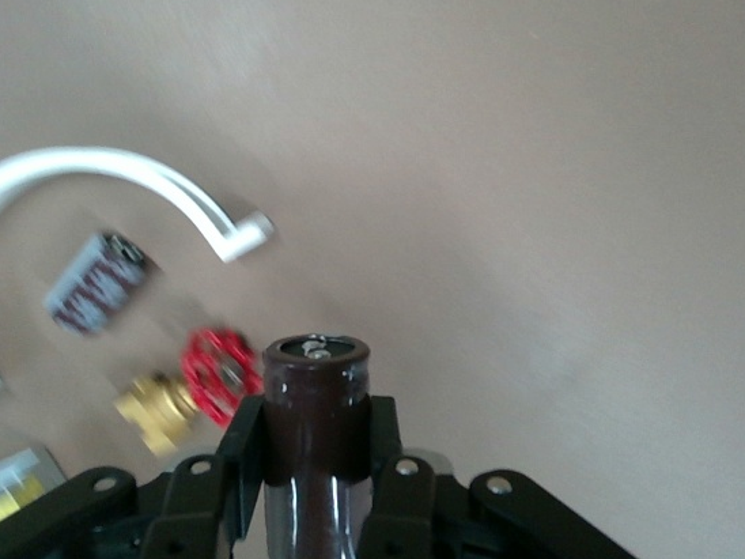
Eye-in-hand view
In this picture, how far from the camera is the dark electrolytic capacitor seen at (90,293)?
A. 477mm B. 138mm C. 257mm

C

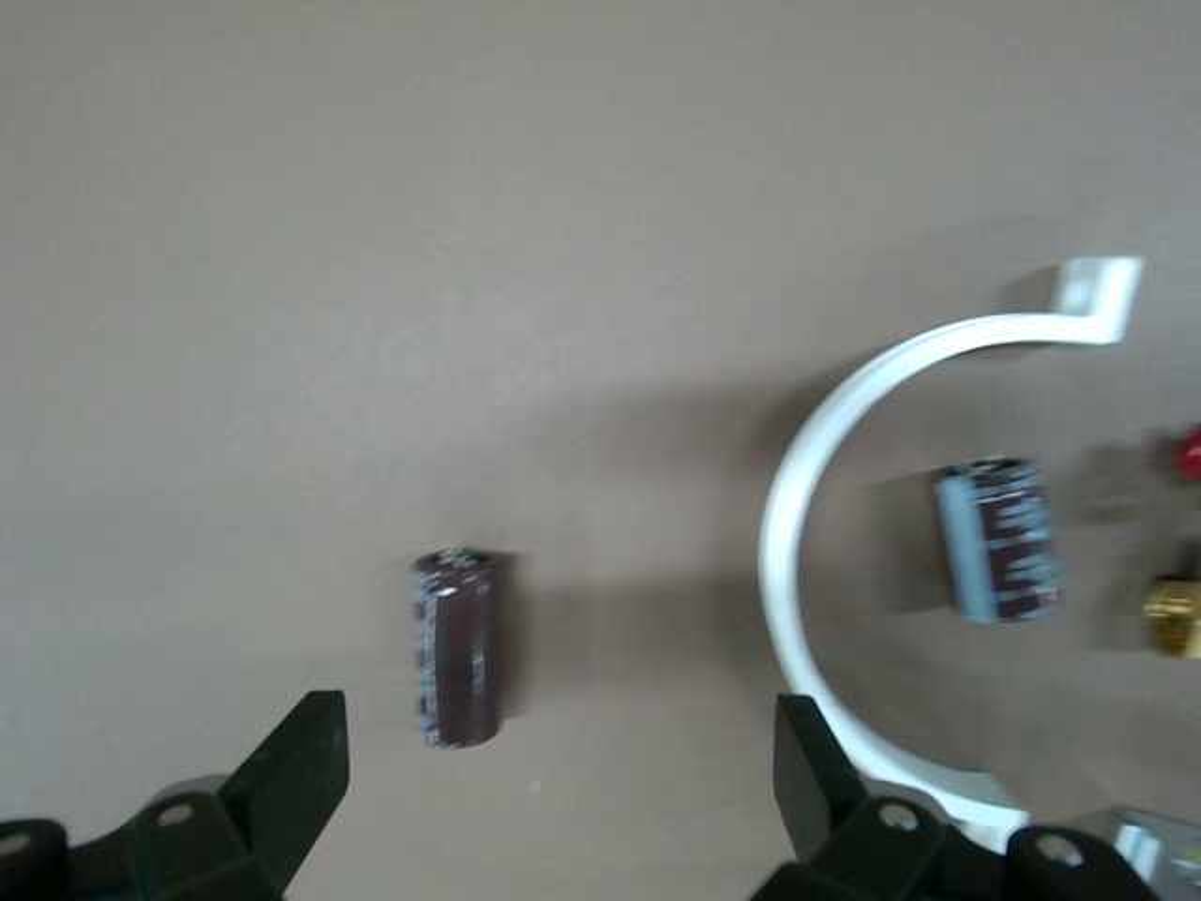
In this picture, how far from the camera is the brown electrolytic capacitor seen at (456,580)?
A. 244mm B. 63mm C. 32mm D. 124mm

A

